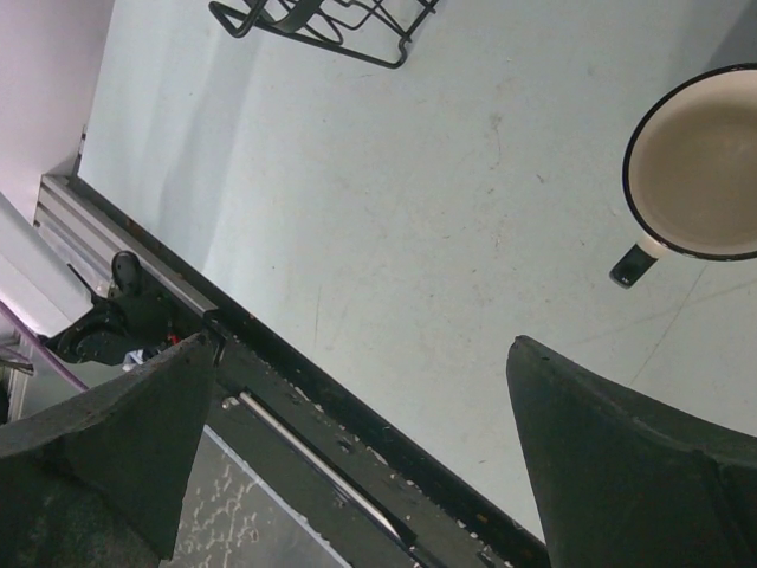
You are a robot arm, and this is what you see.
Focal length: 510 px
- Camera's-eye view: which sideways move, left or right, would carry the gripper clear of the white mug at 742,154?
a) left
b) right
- a)
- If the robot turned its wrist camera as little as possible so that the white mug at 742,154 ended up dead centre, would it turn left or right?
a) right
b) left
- a)
